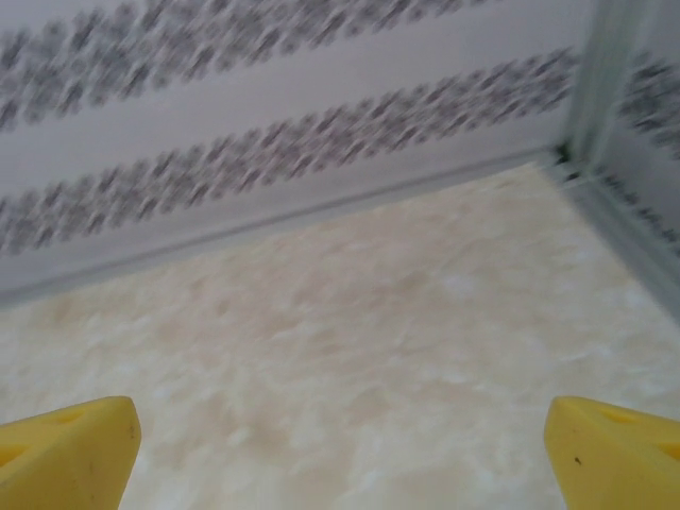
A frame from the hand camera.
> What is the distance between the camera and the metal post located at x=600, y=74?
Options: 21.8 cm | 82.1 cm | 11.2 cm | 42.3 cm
42.3 cm
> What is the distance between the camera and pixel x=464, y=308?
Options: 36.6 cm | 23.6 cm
36.6 cm
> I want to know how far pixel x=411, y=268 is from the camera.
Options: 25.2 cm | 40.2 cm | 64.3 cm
40.2 cm
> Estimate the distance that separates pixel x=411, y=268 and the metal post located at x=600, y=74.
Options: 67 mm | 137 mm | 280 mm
280 mm
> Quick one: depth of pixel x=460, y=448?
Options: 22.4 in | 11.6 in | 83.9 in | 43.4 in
11.6 in
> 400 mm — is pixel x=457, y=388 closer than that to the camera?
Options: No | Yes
Yes
